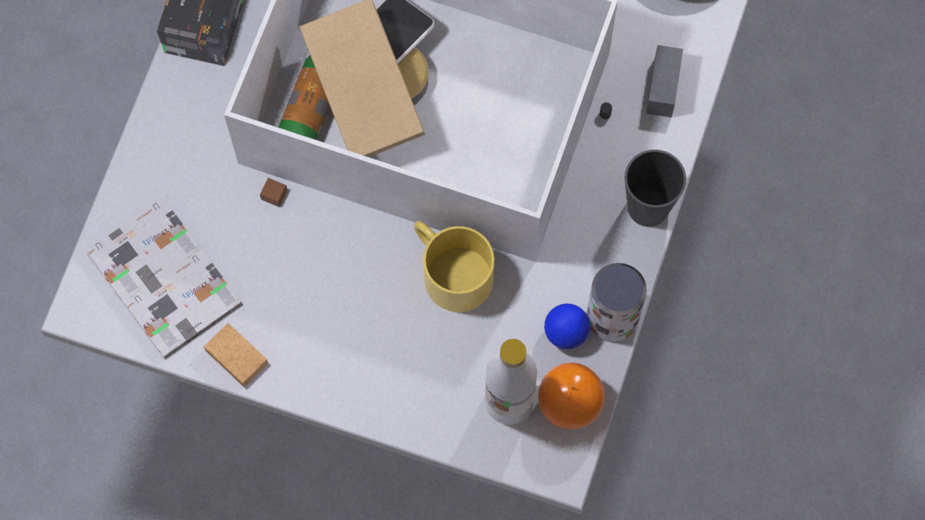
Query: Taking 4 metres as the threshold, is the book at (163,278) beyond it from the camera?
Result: no
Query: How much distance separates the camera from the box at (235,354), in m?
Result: 2.64 metres
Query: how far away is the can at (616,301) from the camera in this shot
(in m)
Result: 2.56 metres
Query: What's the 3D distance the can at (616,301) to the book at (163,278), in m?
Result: 0.57 metres
